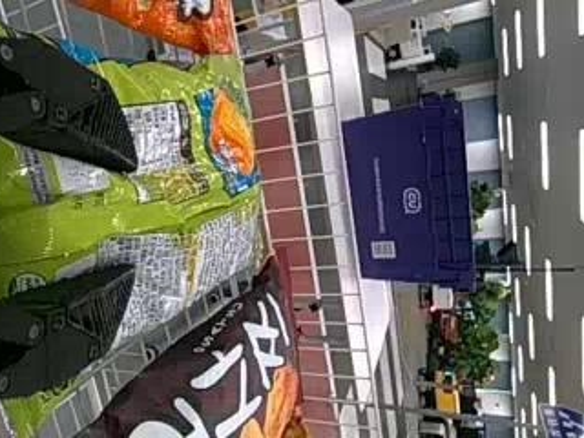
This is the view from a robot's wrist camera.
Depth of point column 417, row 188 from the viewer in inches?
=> 44.1 inches
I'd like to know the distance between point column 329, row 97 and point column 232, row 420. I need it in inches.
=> 39.7 inches
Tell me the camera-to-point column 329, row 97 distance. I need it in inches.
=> 43.8 inches
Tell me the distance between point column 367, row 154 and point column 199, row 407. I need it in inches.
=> 40.5 inches
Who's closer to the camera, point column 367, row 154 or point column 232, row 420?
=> Point column 232, row 420
